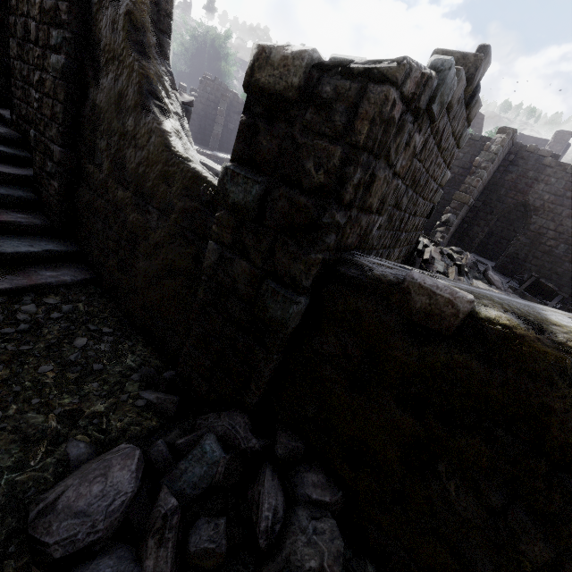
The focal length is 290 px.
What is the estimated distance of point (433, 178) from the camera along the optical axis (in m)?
6.20

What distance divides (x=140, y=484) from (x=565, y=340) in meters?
3.83

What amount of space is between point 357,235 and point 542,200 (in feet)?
64.7

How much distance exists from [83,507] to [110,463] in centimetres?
37

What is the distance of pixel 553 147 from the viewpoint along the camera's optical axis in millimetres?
33469

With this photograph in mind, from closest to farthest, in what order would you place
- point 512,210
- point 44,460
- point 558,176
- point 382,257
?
point 44,460
point 382,257
point 558,176
point 512,210

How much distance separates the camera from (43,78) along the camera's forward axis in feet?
17.1

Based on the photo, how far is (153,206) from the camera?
4383mm

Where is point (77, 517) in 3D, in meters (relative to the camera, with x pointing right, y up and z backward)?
(-1.83, -2.03, -2.51)

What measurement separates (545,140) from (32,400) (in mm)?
54298

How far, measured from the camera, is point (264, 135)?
261 centimetres

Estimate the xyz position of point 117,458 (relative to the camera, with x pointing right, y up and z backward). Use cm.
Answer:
(-170, -174, -289)

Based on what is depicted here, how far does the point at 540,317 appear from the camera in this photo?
2.25 meters

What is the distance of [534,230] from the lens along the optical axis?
55.2 feet

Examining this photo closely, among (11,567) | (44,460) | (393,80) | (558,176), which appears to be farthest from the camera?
(558,176)

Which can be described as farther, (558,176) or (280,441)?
(558,176)

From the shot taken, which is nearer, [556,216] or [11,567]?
[11,567]

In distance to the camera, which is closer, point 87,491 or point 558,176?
point 87,491

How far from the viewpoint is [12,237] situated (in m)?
5.45

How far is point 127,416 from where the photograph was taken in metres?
3.71

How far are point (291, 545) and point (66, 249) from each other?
20.6 feet

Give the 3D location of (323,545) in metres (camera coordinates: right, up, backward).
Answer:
(0.34, -2.34, -2.58)

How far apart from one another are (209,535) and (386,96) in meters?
3.78
